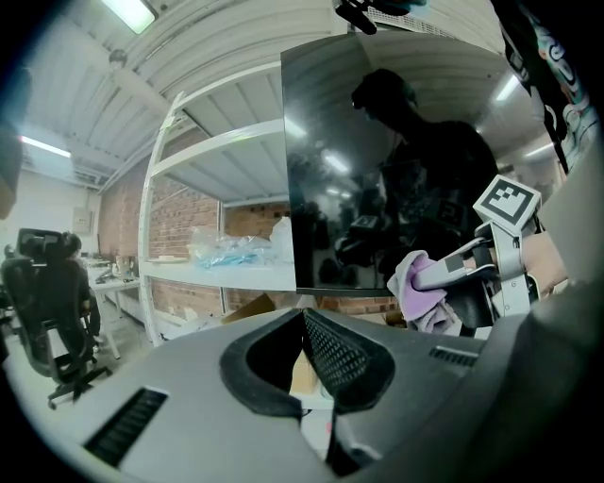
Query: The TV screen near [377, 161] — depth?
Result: About 22.0 centimetres.
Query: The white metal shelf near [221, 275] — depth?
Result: About 34.0 centimetres.
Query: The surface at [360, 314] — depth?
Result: About 95.7 centimetres.
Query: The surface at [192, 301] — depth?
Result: About 117.0 centimetres.
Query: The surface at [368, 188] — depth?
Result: About 22.9 centimetres.
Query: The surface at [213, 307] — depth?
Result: About 112.7 centimetres.
